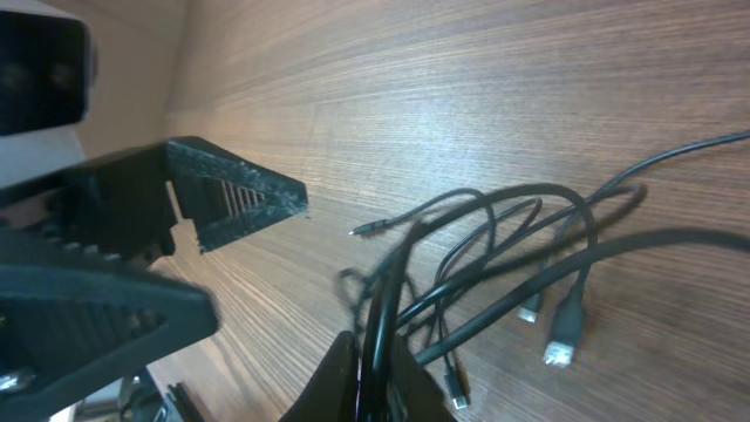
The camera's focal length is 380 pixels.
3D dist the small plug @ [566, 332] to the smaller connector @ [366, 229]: 18.5 centimetres
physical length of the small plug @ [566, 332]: 4.7 centimetres
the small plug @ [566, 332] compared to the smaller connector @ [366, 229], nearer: The small plug
